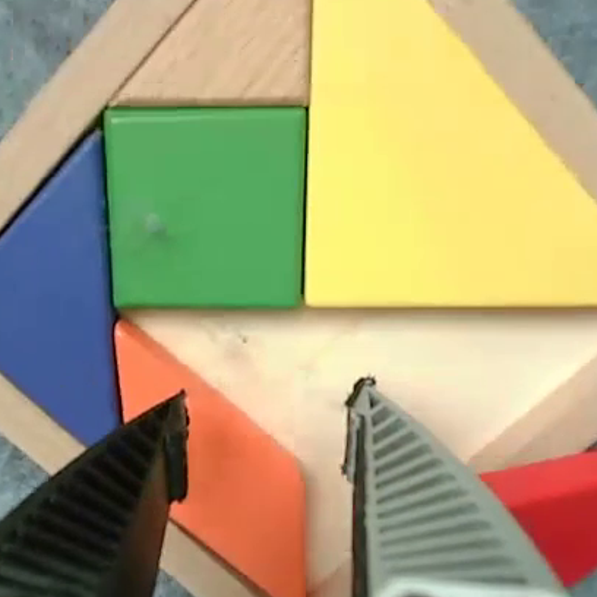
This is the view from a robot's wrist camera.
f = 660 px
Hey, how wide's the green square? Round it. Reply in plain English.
The width of the green square is 0.03 meters.
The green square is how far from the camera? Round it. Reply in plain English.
The green square is at a depth of 0.12 meters.
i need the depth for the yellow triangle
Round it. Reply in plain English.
The image puts the yellow triangle at a depth of 0.11 meters.
